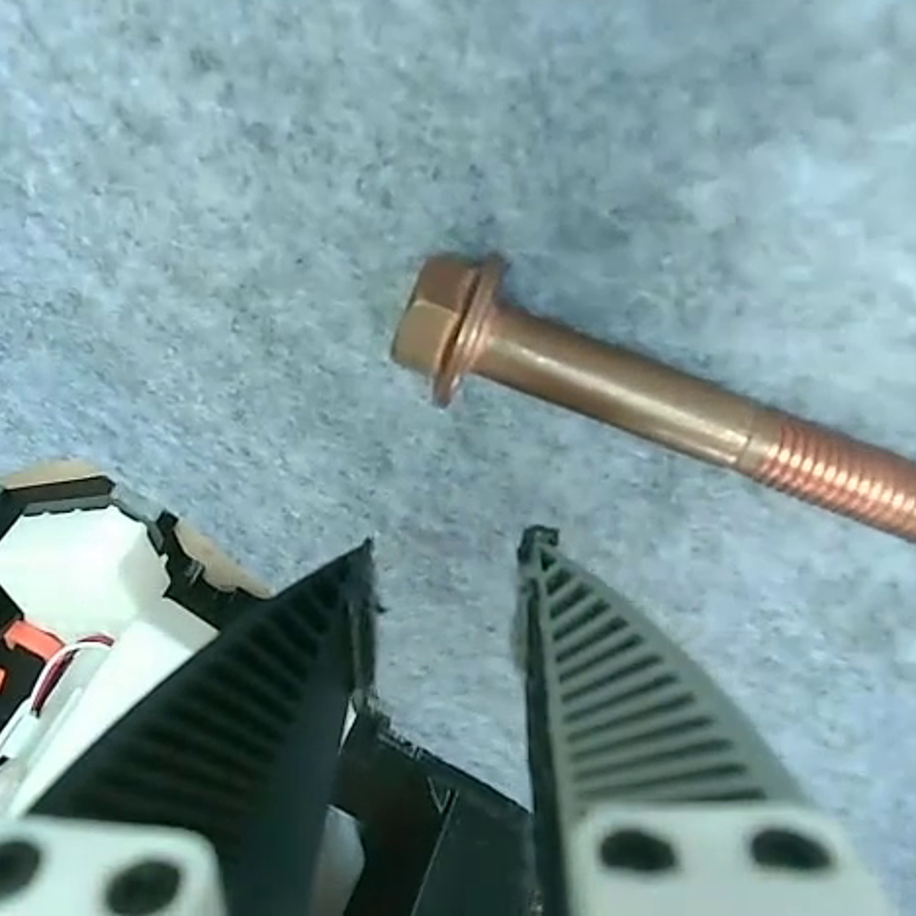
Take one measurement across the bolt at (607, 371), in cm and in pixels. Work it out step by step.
Real span: about 6.9 cm
Opposite edges: (404, 313), (912, 460)
Apparent span = sqrt((912 - 404)^2 + (460 - 313)^2) = 529 px
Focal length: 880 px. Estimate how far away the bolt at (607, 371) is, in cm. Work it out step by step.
Depth = focal length * real span / apparent span = 880 * 6.9 / 529 = 11.5 cm
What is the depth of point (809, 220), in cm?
9.6
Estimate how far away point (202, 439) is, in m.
0.175
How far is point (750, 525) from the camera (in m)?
0.133
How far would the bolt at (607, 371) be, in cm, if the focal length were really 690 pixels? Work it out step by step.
Depth = focal length * real span / apparent span = 690 * 6.9 / 529 = 9.0 cm
